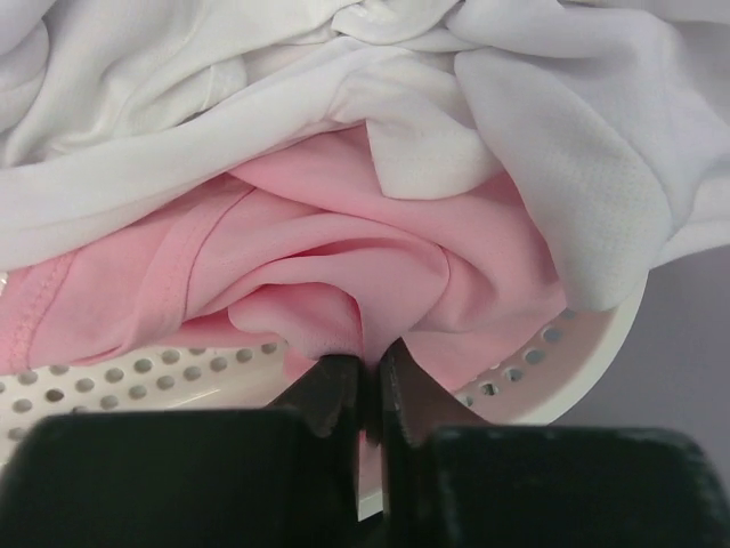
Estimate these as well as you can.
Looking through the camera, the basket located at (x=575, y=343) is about 176 millimetres away.
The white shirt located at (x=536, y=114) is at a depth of 110 millimetres.
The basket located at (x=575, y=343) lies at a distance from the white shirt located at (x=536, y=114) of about 101 millimetres.
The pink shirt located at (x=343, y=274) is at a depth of 125 millimetres.
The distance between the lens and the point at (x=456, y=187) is 127 millimetres.
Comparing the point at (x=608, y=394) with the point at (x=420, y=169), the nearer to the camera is the point at (x=420, y=169).
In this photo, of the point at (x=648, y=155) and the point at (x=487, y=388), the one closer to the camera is the point at (x=648, y=155).
